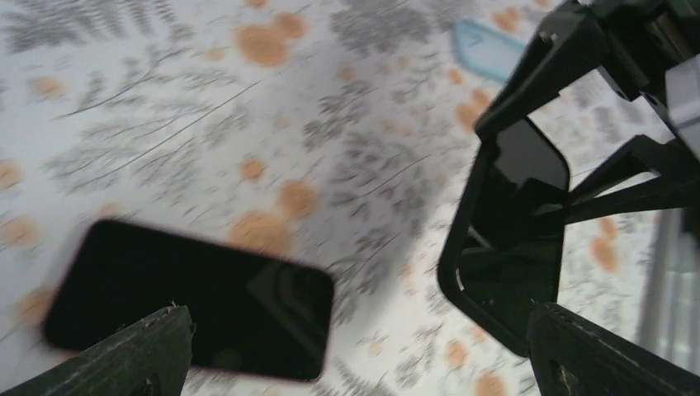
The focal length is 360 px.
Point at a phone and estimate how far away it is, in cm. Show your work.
Position in the image: (256, 297)
Edge pixels: (63, 281), (330, 317)
Size in pixels = sqrt((330 - 63)**2 + (317 - 281)**2) = 269 px
True size ~ 14.5 cm
Depth = focal length * true size / size in pixels = 360 * 14.5 / 269 = 19.4 cm
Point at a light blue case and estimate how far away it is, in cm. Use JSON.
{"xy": [489, 51], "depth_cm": 44.8}
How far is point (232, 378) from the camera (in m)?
0.199
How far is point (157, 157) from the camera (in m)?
0.231
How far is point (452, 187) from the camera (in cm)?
32.7
